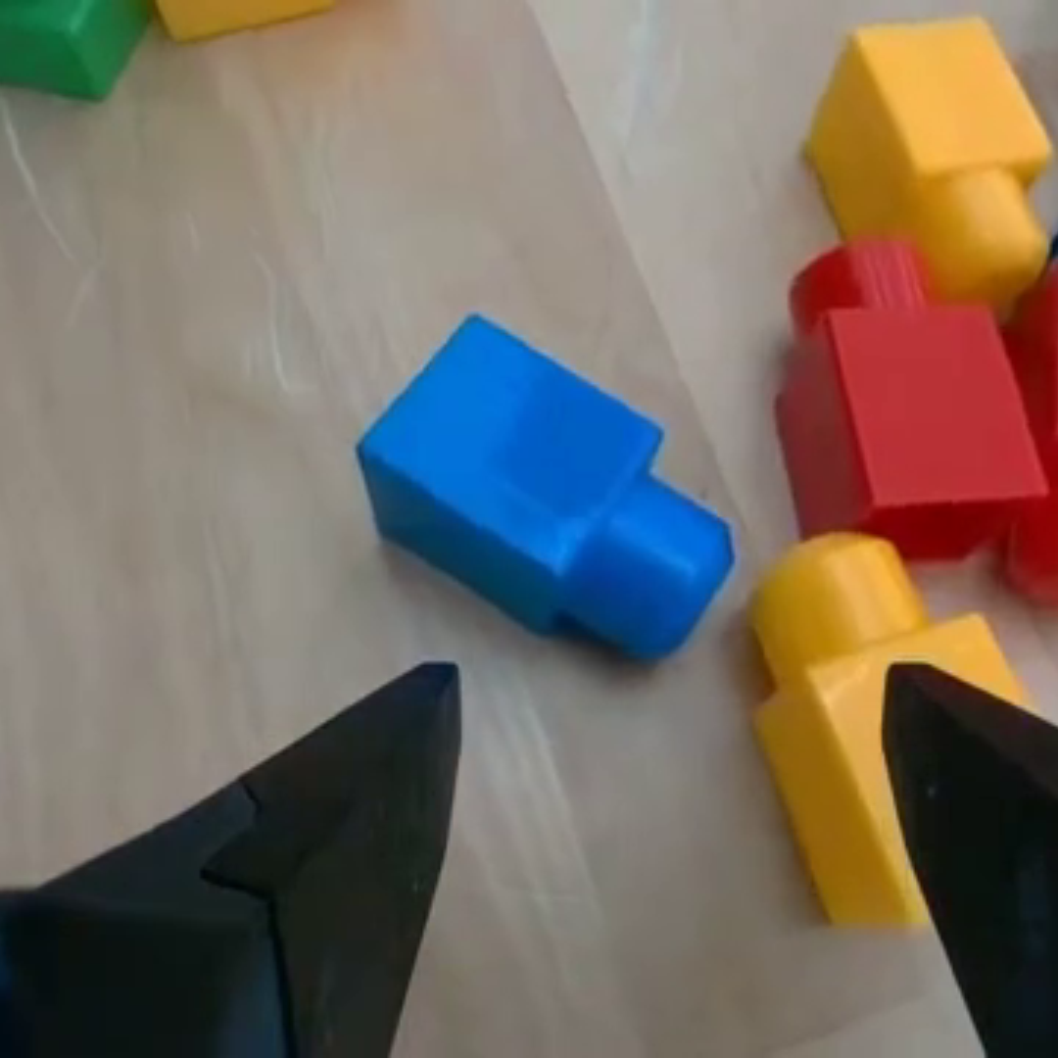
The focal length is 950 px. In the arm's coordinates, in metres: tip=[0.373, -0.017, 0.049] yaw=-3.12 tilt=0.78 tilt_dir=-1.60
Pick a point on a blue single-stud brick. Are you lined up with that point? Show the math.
Blue single-stud brick: at (539, 483)
Spot straight below the gripper: (628, 782)
Gap right in the picture: about -0.015 m
Gap up in the picture: about 0.039 m
Picture right, in the arm's axes = (cos(yaw), sin(yaw)) = (cos(-3.12), sin(-3.12)) = (-1.000, -0.022)
Picture up, in the arm's axes = (-sin(yaw), cos(yaw)) = (0.022, -1.000)
Move = gap right * picture right + gap up * picture up = -0.015 * (-1.000, -0.022) + 0.039 * (0.022, -1.000) = (0.016, -0.039) m
Goal = tip + move = (0.373, -0.017) + (0.016, -0.039) = (0.389, -0.056) m
Length of the move = sqrt(0.016^2 + (-0.039)^2) = 0.042 m
Lined up (within 0.02 m)? 0.042 >= 0.02, so no
